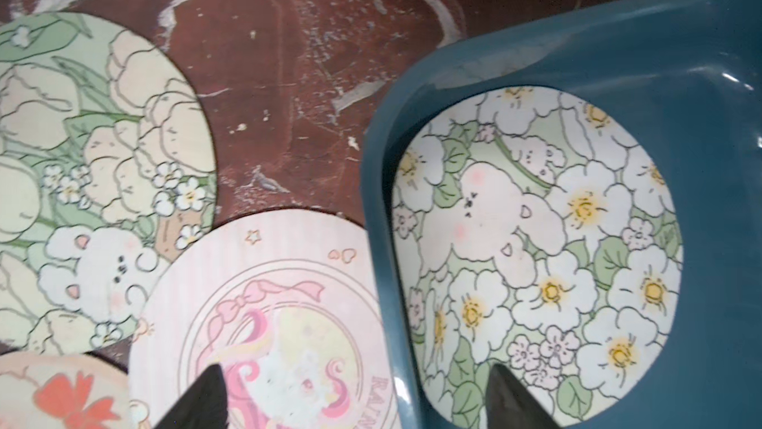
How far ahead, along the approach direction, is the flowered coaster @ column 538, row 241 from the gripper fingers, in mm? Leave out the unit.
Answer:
108
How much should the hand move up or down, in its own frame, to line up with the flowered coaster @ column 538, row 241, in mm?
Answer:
40 down
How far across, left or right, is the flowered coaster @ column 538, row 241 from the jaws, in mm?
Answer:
100 to the right
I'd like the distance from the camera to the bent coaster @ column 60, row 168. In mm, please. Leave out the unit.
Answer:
220
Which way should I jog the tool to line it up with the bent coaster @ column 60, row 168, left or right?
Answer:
left
